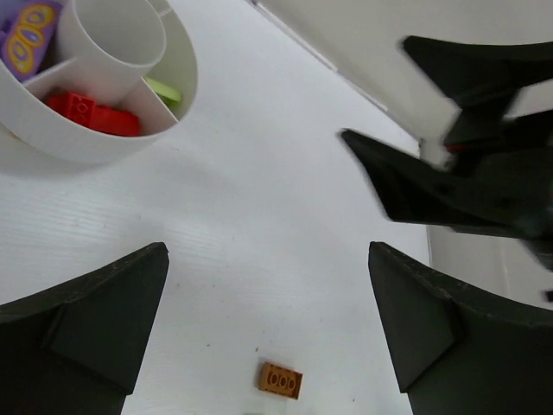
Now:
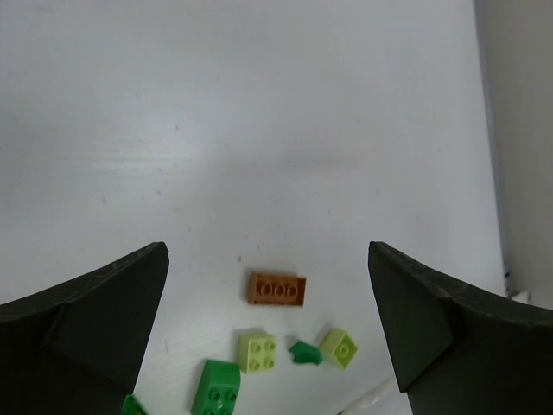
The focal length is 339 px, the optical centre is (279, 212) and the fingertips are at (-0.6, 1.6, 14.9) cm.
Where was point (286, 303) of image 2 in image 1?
[286, 395]
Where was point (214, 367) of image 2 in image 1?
out of view
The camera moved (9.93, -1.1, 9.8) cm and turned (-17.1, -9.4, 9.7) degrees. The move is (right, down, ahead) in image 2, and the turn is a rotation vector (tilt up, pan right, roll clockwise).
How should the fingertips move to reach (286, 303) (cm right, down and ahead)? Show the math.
In image 1: (286, 395)
Lens distortion: small
Without the rotation = (286, 395) rotated by (17.1, 9.4, -9.7) degrees = (359, 274)
Disparity in x = 359 - 286 = 73 px
Pixels from centre = 359 - 279 = 80 px
Depth = (focal length * move right - pixels from centre * move ahead) / disparity = (339 * 9.93 - 80 * 9.8) / 73 = (3366.27 - 784) / 73 = 2582.27 / 73 = 35.4 cm
Right of the camera = (x - centre x) * depth / focal length = (286 - 279) * 35.4 / 339 = 0.7 cm
Down from the camera = (y - centre y) * depth / focal length = (303 - 212) * 35.4 / 339 = 9.5 cm
From the fingertips = (right, down, depth) - fingertips = (0.7, 9.5, 35.4) - (-0.6, 1.6, 14.9) = (1.3, 7.9, 20.5) cm
Between the fingers? no
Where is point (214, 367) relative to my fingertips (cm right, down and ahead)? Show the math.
In image 1: out of view, so can't triangulate
Depth by eye ≈ 30.5 cm
Right of the camera = (x - centre x) * depth / focal length = (214 - 279) * 30.5 / 339 = -5.8 cm
Down from the camera = (y - centre y) * depth / focal length = (367 - 212) * 30.5 / 339 = 13.9 cm
From the fingertips = (right, down, depth) - fingertips = (-5.8, 13.9, 30.5) - (-0.6, 1.6, 14.9) = (-5.2, 12.3, 15.6) cm
Between the fingers? no
